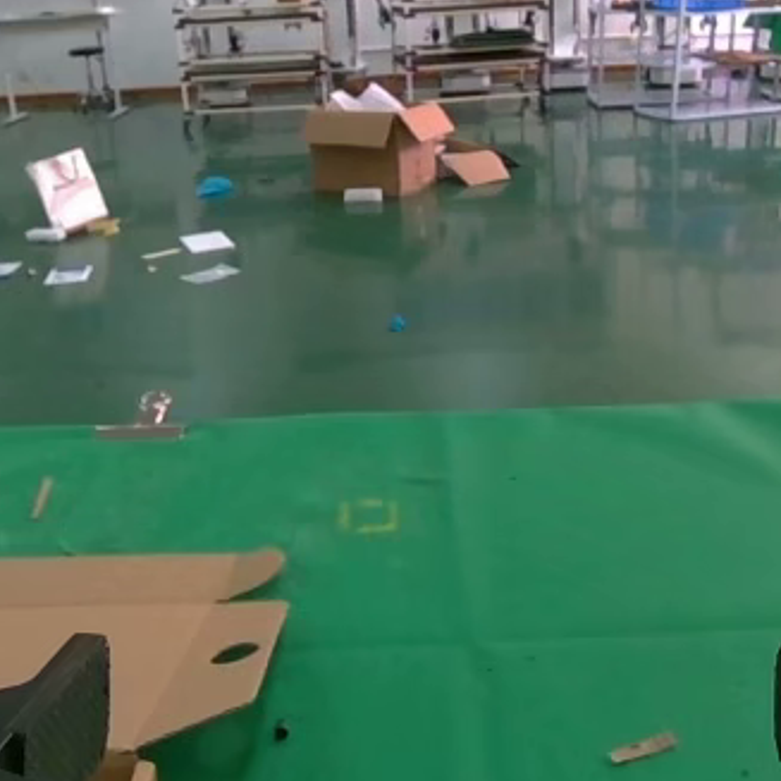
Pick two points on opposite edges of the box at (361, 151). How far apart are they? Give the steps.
Actual size ≈ 58.3 cm
Edge pixels: (312, 154), (436, 149)
Size in pixels = sqrt((436 - 312)^2 + (154 - 149)^2) = 124 px
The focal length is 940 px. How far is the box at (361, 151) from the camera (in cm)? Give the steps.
Distance = focal length * actual size / size in pixels = 940 * 58.3 / 124 = 442.0 cm
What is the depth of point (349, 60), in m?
6.544
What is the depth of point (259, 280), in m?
3.606
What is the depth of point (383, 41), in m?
6.702
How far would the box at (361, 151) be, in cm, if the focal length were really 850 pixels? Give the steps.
Distance = focal length * actual size / size in pixels = 850 * 58.3 / 124 = 399.6 cm
